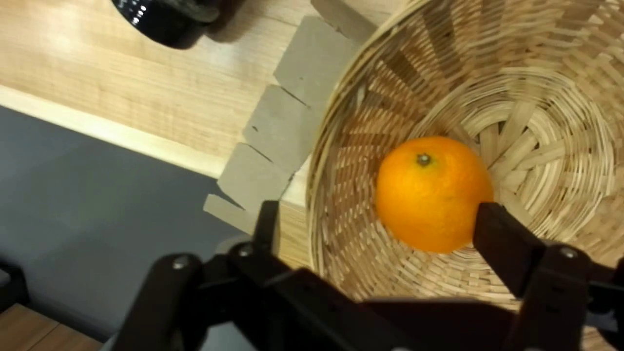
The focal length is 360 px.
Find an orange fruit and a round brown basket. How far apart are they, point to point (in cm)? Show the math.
Orange fruit: at (434, 183), depth ≈ 16.3 cm
Round brown basket: at (493, 73), depth ≈ 17.7 cm
Difference in the image plane ≈ 6.4 cm
Depth difference = 17.7 - 16.3 = 1.4 cm
Total distance = √(difference in the image plane² + depth difference²) = √(6.4² + 1.4²) = 6.6 cm
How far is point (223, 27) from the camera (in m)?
0.218
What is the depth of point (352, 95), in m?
0.151
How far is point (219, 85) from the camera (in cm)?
23.5
